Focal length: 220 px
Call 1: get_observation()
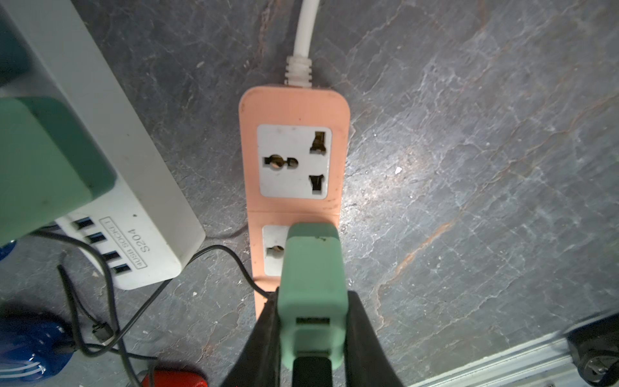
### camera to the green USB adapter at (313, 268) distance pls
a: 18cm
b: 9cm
b

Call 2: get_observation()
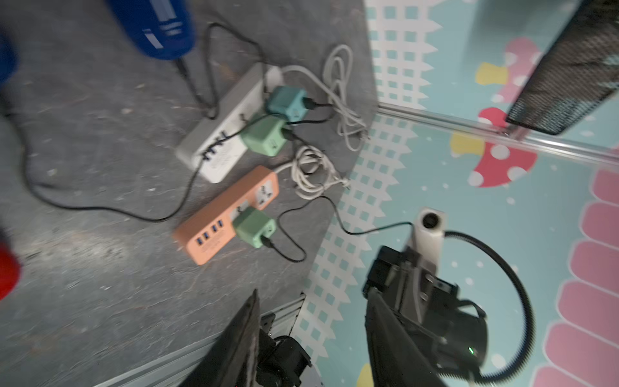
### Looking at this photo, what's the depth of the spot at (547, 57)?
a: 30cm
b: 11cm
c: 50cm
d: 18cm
a

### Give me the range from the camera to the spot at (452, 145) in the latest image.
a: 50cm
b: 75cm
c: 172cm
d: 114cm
b

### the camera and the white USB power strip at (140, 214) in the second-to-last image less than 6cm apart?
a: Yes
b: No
b

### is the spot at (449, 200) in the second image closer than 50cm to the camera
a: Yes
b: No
b

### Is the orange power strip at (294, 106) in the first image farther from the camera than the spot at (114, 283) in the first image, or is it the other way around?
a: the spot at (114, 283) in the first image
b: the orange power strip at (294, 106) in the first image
a

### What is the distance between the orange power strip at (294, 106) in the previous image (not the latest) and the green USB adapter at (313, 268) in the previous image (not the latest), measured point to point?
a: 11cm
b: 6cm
b

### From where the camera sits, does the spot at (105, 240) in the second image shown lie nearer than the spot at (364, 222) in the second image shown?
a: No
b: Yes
b

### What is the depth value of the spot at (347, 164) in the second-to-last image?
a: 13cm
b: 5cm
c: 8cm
a

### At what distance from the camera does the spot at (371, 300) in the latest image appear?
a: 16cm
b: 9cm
b

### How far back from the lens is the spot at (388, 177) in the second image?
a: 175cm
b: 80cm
b

